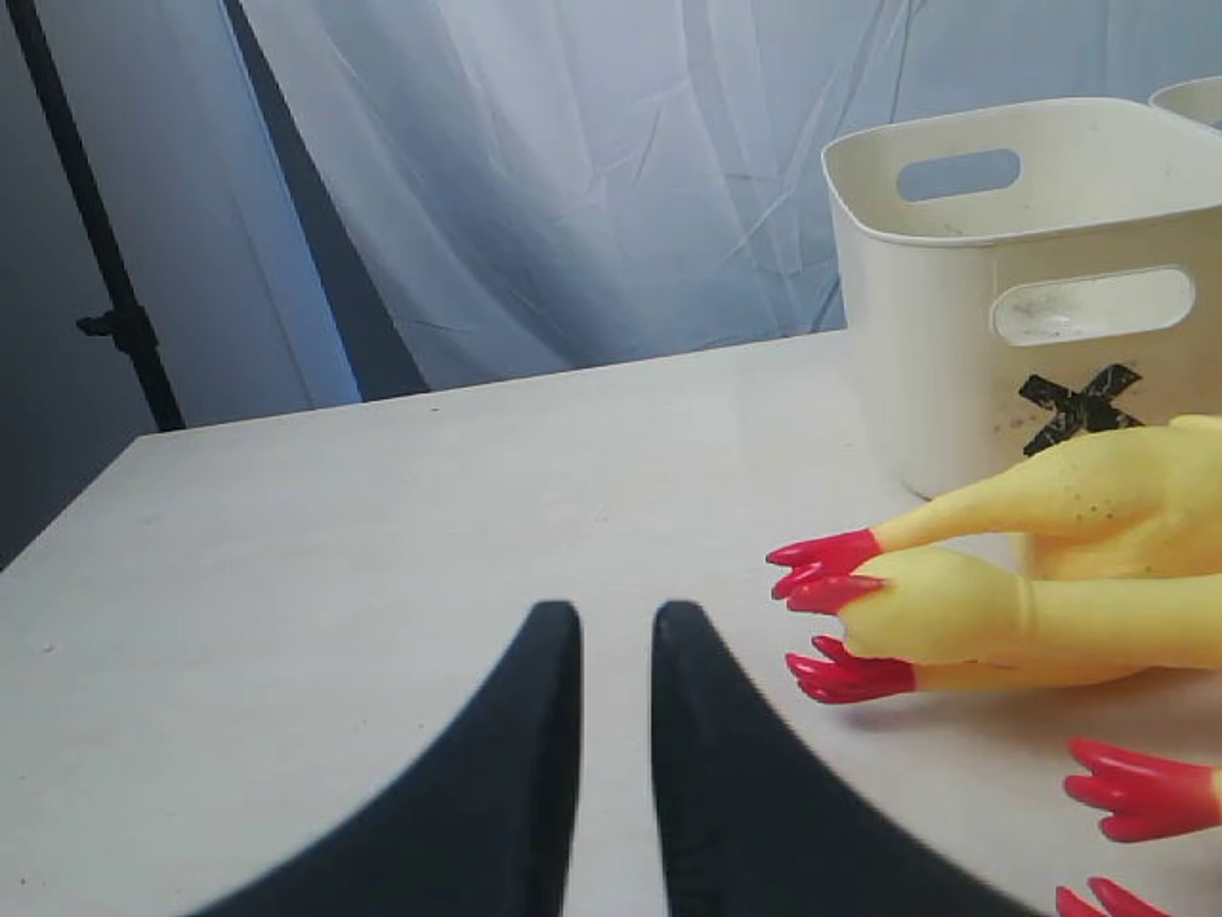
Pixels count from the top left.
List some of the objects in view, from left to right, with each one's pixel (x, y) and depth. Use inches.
- black metal stand: [126, 323], 31.7 in
- beige plastic bin: [993, 329], 16.0 in
- yellow rubber chicken: [1121, 530], 13.2 in
- yellow rubber chicken: [1144, 797], 9.5 in
- beige plastic bin: [1200, 100], 22.1 in

